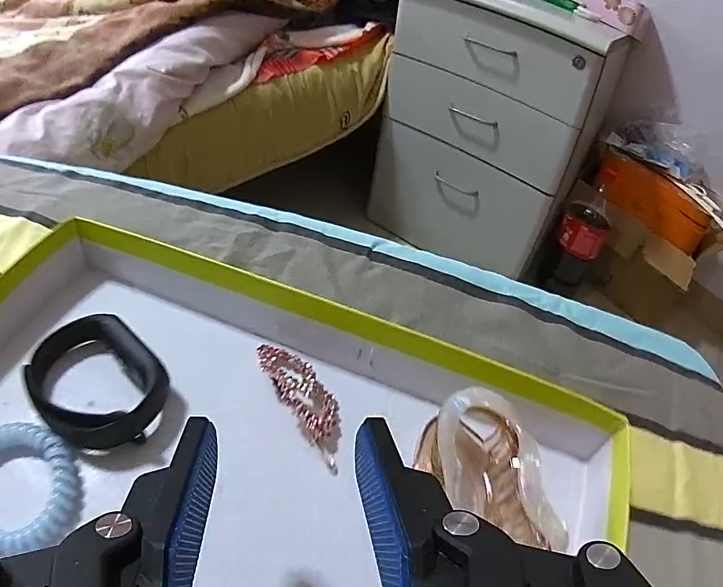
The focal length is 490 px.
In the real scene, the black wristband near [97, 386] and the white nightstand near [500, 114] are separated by 808 millimeters, point to point.
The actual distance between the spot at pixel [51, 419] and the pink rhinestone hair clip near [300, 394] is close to 102 millimeters.
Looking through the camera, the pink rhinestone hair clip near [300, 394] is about 197 millimeters away.
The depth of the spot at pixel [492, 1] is 694 millimeters.
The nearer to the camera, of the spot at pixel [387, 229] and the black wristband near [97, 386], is the black wristband near [97, 386].
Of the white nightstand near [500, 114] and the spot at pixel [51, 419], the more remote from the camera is the white nightstand near [500, 114].
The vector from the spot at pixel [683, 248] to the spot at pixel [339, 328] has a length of 1009 millimeters.
